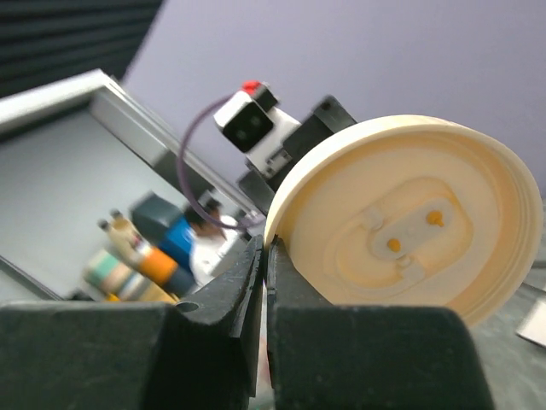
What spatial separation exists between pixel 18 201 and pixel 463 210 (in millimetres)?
3452

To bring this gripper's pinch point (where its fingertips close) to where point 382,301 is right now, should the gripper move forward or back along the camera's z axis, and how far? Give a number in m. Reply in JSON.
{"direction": "forward", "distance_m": 0.018}

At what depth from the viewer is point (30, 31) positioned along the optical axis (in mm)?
2334

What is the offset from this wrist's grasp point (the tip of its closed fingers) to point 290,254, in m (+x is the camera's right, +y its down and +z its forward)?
(0.010, 0.005, 0.002)

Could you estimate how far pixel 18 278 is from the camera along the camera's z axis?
8.072 feet

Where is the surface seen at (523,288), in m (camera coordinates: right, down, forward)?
(0.425, 0.148, 0.578)

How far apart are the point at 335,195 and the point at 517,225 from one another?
83 mm

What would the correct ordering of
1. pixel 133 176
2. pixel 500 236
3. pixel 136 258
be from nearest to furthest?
pixel 500 236
pixel 136 258
pixel 133 176

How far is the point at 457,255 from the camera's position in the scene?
6.28 inches

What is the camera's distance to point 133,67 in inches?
33.40

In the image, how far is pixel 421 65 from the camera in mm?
647

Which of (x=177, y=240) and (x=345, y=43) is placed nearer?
(x=345, y=43)

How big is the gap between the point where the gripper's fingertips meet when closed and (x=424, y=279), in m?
0.080

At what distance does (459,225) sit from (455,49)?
1.977 feet

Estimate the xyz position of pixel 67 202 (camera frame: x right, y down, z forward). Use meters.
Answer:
(-1.886, -0.010, 2.968)

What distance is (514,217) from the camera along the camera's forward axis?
0.482 feet

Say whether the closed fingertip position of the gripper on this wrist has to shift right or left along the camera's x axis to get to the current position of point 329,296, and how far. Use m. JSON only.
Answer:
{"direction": "right", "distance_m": 0.030}

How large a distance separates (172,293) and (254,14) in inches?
92.61

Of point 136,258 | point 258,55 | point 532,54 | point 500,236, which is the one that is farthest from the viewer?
point 136,258

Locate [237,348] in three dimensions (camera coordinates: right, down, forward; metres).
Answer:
(-0.007, 0.025, 0.057)

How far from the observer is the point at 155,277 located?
261.3 cm

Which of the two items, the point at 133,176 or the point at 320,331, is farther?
the point at 133,176

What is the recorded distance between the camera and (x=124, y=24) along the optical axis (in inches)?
115.14

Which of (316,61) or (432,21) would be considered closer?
(432,21)

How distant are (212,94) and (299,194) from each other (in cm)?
74.9

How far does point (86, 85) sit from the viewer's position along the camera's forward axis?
835mm

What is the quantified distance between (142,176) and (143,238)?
1033 millimetres
